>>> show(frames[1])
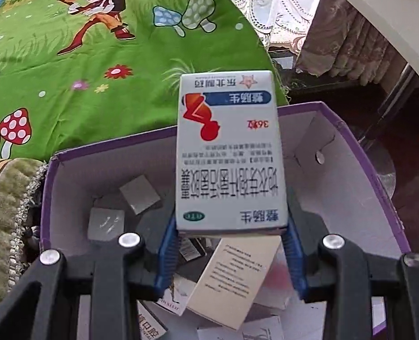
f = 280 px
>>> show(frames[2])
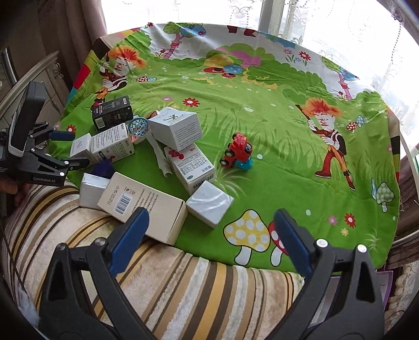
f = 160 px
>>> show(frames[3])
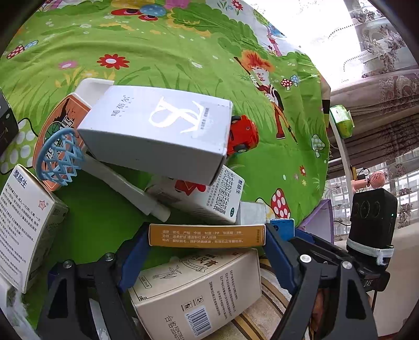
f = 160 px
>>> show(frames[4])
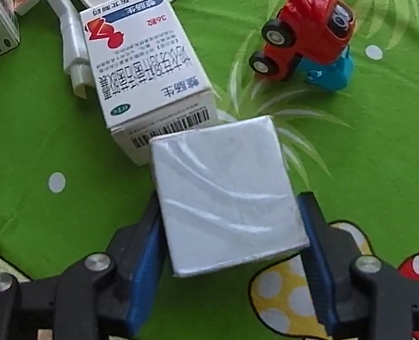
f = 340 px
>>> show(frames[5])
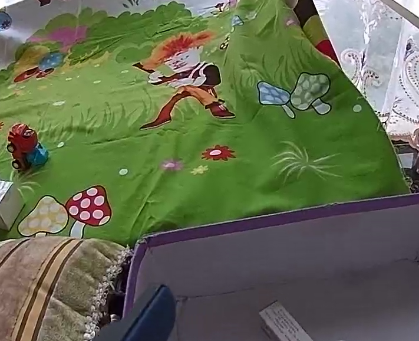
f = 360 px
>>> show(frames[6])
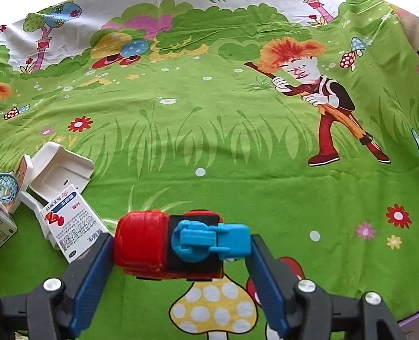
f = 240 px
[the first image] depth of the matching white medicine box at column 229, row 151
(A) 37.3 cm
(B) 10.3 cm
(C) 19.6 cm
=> (B) 10.3 cm
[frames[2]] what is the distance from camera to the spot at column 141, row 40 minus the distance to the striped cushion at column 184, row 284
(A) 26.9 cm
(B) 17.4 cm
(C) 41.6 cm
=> (A) 26.9 cm
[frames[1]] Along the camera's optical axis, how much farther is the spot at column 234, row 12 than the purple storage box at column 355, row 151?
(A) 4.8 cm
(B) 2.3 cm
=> (A) 4.8 cm
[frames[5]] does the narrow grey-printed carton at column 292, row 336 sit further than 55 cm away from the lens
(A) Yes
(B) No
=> (B) No
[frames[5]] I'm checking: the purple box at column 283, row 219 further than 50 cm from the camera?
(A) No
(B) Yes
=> (A) No
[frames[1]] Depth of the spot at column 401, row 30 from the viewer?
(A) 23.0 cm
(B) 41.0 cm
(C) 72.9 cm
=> (A) 23.0 cm
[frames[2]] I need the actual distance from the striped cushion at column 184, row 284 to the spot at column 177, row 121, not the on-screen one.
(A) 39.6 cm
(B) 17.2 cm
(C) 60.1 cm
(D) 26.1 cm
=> (B) 17.2 cm
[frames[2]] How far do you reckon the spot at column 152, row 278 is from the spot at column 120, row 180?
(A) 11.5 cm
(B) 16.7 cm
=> (A) 11.5 cm
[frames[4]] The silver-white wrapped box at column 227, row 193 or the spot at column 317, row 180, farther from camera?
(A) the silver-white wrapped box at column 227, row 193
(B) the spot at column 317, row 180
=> (B) the spot at column 317, row 180
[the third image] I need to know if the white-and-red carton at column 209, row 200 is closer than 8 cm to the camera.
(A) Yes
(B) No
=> (B) No
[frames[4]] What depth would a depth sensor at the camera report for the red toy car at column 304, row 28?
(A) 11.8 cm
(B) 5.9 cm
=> (A) 11.8 cm
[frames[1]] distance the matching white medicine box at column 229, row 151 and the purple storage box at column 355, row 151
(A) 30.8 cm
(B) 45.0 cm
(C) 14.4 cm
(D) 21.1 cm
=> (D) 21.1 cm
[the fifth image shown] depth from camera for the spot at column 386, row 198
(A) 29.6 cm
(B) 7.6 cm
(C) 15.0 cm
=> (A) 29.6 cm
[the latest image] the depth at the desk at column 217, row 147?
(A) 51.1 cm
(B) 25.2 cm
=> (B) 25.2 cm
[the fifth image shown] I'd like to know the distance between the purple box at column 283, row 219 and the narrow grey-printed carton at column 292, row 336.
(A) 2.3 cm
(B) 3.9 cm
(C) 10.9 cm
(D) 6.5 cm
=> (C) 10.9 cm
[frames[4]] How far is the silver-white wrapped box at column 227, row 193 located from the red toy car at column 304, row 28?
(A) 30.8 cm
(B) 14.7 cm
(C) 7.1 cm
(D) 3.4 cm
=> (C) 7.1 cm
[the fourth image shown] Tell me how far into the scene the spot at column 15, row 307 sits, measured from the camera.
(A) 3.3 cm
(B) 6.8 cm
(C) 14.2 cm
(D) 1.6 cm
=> (B) 6.8 cm
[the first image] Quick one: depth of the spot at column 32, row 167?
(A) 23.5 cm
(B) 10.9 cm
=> (A) 23.5 cm
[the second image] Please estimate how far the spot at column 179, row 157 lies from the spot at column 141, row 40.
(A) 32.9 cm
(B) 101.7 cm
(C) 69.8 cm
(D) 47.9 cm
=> (D) 47.9 cm
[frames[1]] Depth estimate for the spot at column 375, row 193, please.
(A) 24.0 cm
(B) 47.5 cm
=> (A) 24.0 cm
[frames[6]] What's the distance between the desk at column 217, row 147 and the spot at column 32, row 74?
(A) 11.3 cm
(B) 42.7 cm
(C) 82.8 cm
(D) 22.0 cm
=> (B) 42.7 cm
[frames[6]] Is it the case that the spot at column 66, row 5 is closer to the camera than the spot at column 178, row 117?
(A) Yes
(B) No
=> (B) No
